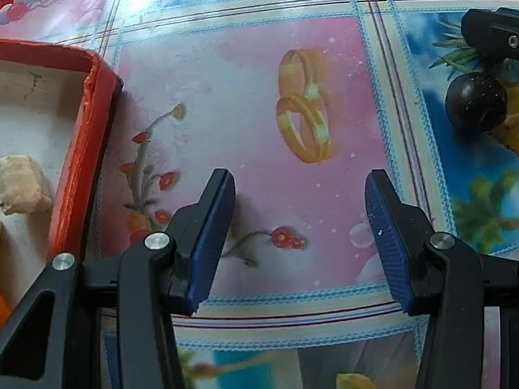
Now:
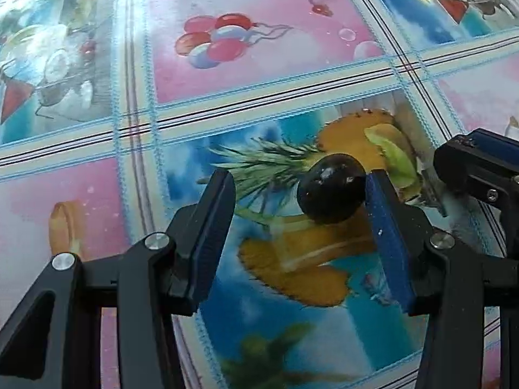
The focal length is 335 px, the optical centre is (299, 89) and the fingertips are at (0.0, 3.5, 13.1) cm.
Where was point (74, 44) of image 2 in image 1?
out of view
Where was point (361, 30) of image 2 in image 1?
out of view
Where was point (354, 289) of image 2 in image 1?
out of view
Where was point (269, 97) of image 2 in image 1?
out of view
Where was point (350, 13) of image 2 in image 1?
out of view
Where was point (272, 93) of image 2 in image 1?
out of view
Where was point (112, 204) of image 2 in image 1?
[356, 53]
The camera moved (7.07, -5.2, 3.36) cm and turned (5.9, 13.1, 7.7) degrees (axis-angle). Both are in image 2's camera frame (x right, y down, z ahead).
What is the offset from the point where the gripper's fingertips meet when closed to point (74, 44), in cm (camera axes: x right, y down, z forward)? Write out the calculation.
Same point in image 1: out of view, so can't triangulate
Estimated depth ~ 17.0 cm
Right of the camera ~ -13.8 cm
Down from the camera ~ -2.8 cm
Offset = (right, down, depth) - fingertips = (-13.8, -2.8, 17.0) - (0.0, 3.5, 13.1) = (-13.8, -6.3, 3.9) cm
Would the fingertips close on that exact spot? no
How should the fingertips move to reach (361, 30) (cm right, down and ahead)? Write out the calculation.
Same point in image 1: out of view, so can't triangulate
Estimated depth ~ 19.7 cm
Right of the camera = (x - centre x) * depth / focal length = (361 - 299) * 19.7 / 335 = 3.6 cm
Down from the camera = (y - centre y) * depth / focal length = (30 - 89) * 19.7 / 335 = -3.5 cm
Offset = (right, down, depth) - fingertips = (3.6, -3.5, 19.7) - (0.0, 3.5, 13.1) = (3.6, -7.0, 6.6) cm
Would the fingertips close on that exact spot? no
